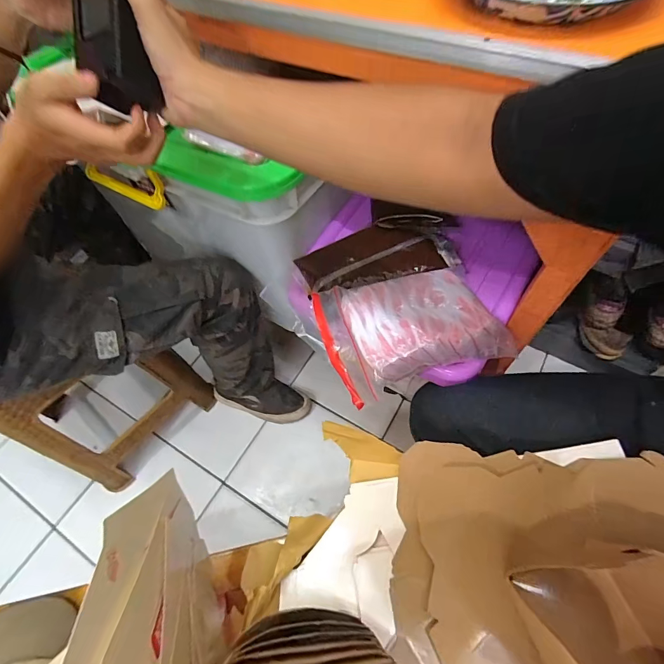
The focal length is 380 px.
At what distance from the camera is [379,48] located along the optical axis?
381mm

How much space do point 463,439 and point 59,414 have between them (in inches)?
40.58

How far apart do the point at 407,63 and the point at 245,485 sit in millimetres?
908

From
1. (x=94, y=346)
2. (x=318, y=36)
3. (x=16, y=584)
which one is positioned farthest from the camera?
(x=16, y=584)

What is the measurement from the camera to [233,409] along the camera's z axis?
102.8 cm

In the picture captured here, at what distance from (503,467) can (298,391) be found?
0.71m

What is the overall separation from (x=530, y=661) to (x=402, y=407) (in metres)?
0.71

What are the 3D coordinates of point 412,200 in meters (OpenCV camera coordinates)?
(0.070, -0.114, 0.328)

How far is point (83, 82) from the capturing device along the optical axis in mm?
321

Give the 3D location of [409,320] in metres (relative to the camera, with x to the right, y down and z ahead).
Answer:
(0.105, -0.016, 0.510)

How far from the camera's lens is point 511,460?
38.3cm

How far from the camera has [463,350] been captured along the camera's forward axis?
0.50m

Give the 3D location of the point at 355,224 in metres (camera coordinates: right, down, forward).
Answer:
(0.042, -0.197, 0.691)

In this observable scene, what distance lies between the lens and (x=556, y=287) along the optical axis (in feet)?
1.60

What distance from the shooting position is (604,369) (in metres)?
0.98

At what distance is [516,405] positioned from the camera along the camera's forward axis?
49.6 cm

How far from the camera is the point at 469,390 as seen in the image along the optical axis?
0.54 m

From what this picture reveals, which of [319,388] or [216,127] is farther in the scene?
[319,388]

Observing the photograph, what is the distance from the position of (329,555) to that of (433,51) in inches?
19.14

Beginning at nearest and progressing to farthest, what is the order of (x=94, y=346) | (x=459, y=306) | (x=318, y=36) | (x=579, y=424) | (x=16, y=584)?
(x=318, y=36)
(x=579, y=424)
(x=459, y=306)
(x=94, y=346)
(x=16, y=584)

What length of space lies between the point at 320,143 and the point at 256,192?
18.9 cm

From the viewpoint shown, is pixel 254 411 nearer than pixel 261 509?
No

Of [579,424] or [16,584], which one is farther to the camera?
[16,584]
